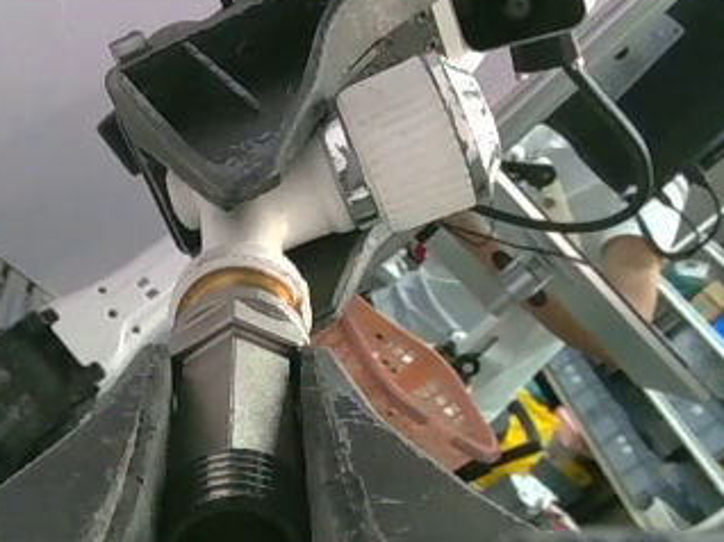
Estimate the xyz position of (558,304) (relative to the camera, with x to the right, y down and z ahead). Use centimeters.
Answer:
(24.4, 4.1, 115.7)

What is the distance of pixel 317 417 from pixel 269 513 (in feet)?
0.043

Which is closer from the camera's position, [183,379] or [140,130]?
[183,379]

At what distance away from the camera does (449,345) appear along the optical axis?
1.637 metres

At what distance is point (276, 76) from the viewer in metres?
0.228

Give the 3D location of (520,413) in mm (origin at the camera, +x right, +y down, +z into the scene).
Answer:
(338, 310, 1996)

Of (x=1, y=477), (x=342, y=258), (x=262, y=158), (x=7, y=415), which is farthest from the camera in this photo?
(x=1, y=477)

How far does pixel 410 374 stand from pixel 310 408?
1081 millimetres

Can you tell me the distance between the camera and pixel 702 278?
192.00 inches

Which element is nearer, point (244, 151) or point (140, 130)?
point (244, 151)

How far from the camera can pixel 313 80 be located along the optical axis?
20.3 centimetres

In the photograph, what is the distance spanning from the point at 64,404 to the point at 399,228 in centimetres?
38.3

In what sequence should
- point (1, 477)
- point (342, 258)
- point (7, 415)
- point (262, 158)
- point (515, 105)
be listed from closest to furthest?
point (262, 158) < point (342, 258) < point (7, 415) < point (1, 477) < point (515, 105)

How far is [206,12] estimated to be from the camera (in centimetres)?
76.3

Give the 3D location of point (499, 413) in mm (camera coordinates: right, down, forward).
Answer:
(274, 289, 1856)

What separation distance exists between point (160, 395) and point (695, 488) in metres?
4.718

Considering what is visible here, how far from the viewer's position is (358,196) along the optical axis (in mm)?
197

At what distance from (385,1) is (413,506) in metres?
0.182

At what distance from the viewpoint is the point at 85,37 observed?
0.752m

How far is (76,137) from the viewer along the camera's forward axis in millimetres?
798

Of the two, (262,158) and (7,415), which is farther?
(7,415)

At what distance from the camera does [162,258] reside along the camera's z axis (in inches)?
22.76
